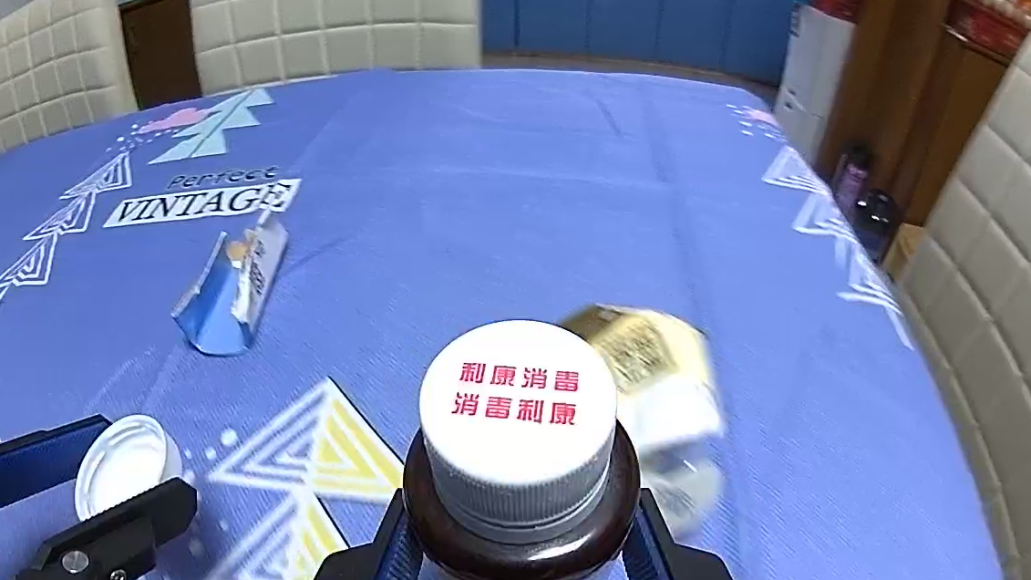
Query: With x increasing rightward in the image, would sorting the list [the white cap at pixel (520, 472), the lid at pixel (135, 451)] by descending x leave it unchanged?
Result: Yes
Query: Of the lid at pixel (135, 451) and the white cap at pixel (520, 472), is the white cap at pixel (520, 472) the one that isn't nearer the camera?
Result: No
Query: Working leftmost-first in the camera view, which should be grasped before the other, the lid at pixel (135, 451) or the white cap at pixel (520, 472)?
Result: The lid
